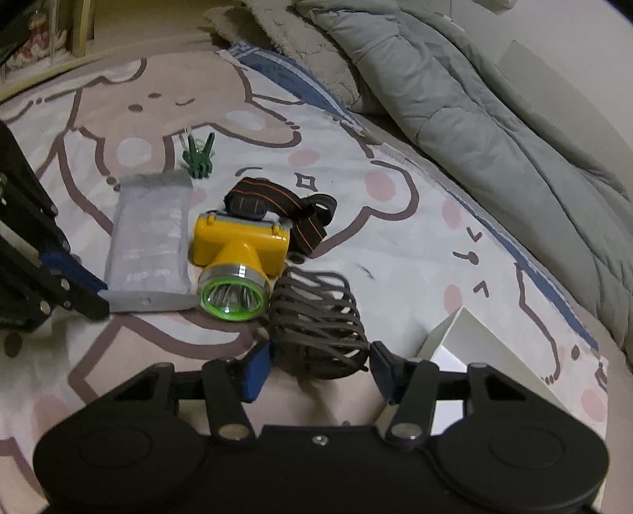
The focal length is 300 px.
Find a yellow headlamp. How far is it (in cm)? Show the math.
Position in the image: (240, 252)
Endpoints: (231, 320), (243, 219)
Size in the image = sqrt((243 - 231)**2 + (320 - 219)**2) = 102 px
True size ~ 7.6 cm
Depth = focal length * true size / size in the image = 300 * 7.6 / 102 = 22.4 cm
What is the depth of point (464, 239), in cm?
35.1
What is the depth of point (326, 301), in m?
0.173
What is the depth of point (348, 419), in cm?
19.3
